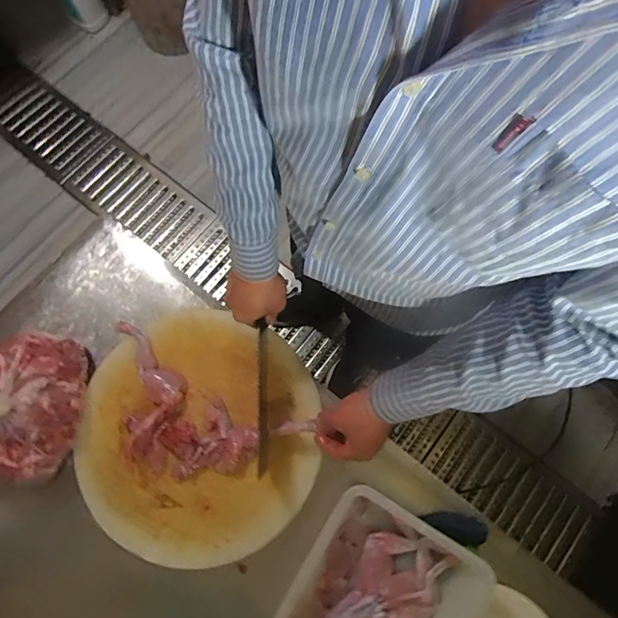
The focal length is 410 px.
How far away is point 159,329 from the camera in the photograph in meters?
0.685

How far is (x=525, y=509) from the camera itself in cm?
137.3

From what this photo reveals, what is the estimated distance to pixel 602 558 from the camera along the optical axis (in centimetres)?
135.1

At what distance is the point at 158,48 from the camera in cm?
165.3

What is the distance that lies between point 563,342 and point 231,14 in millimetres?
403

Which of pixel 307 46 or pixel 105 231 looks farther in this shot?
pixel 105 231

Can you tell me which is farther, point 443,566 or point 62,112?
point 62,112

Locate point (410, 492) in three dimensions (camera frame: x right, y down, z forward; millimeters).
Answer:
(168, 305, 683)

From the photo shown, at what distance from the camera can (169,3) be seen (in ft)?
5.094

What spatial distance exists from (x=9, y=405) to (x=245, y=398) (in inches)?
12.99

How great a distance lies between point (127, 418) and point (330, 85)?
57.4cm

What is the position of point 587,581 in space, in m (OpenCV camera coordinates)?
(0.901, 0.883, 1.332)

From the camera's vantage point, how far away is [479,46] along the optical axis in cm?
18.5

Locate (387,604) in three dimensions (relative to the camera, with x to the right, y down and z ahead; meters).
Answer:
(0.112, 0.419, 0.582)

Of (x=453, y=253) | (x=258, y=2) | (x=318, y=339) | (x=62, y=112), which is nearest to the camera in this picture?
(x=258, y=2)

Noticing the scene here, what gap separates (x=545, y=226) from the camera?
9.35 inches

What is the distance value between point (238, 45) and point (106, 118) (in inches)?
63.21

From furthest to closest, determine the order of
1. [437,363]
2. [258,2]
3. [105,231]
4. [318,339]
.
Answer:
[318,339] > [105,231] > [437,363] > [258,2]

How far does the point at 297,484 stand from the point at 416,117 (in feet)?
1.817

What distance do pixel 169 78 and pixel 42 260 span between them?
904mm

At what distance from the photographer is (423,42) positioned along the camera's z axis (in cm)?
21.6

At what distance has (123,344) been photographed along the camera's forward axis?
2.255 ft

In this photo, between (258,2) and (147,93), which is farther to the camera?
(147,93)
